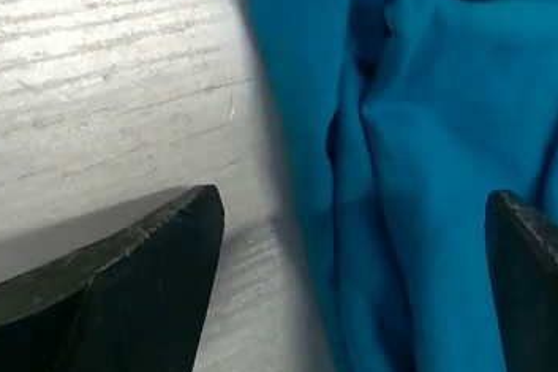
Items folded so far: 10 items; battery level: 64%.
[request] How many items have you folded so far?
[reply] I have folded 10 items so far.
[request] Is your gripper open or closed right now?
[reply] It is open.
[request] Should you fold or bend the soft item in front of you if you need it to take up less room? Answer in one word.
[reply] Fold
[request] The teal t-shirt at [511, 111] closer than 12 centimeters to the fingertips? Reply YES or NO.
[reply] YES.
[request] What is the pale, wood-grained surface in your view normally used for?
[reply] It is normally used as a flat surface for resting things on, like a tabletop.
